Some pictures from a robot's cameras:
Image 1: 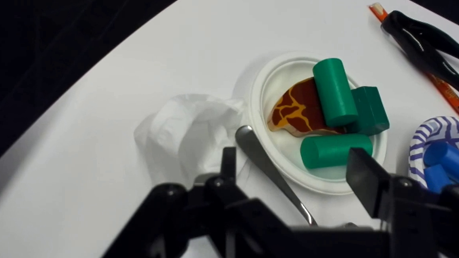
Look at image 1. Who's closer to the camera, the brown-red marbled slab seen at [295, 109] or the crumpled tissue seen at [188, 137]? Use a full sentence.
Between the brown-red marbled slab seen at [295, 109] and the crumpled tissue seen at [188, 137], the lens is nearest to the crumpled tissue.
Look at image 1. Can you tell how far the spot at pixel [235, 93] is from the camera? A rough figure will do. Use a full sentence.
The estimated depth of the spot at pixel [235, 93] from the camera is 0.28 m.
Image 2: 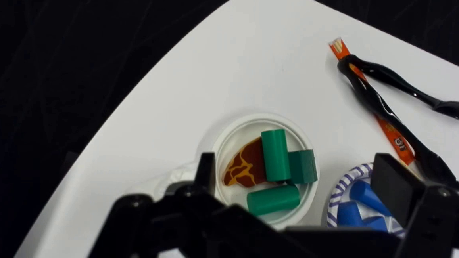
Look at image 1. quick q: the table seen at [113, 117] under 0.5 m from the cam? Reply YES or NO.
YES
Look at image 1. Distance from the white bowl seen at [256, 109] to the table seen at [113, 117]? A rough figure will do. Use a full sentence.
The table seen at [113, 117] and the white bowl seen at [256, 109] are 0.12 m apart.
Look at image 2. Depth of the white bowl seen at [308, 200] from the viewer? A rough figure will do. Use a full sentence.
The estimated depth of the white bowl seen at [308, 200] from the camera is 0.37 m.
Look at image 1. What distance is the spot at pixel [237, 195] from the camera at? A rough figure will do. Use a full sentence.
The spot at pixel [237, 195] sits 0.11 m from the camera.
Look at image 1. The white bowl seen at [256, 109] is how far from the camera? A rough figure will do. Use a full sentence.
The white bowl seen at [256, 109] sits 0.26 m from the camera.
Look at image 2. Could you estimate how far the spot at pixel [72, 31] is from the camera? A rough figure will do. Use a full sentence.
The spot at pixel [72, 31] is at a depth of 1.08 m.
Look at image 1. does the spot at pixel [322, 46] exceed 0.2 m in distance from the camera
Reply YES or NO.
YES
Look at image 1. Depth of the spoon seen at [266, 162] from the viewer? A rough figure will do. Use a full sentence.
The range from the camera to the spoon seen at [266, 162] is 0.25 m.
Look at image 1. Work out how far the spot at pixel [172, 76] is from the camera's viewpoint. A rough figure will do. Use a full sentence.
The spot at pixel [172, 76] is at a depth of 0.26 m.
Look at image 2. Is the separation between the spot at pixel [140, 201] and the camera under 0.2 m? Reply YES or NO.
YES
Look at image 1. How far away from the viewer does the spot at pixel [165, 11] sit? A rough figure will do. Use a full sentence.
The depth of the spot at pixel [165, 11] is 0.29 m.
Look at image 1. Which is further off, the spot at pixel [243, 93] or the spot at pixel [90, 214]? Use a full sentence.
When the spot at pixel [243, 93] and the spot at pixel [90, 214] are compared by camera distance, the farther is the spot at pixel [243, 93].
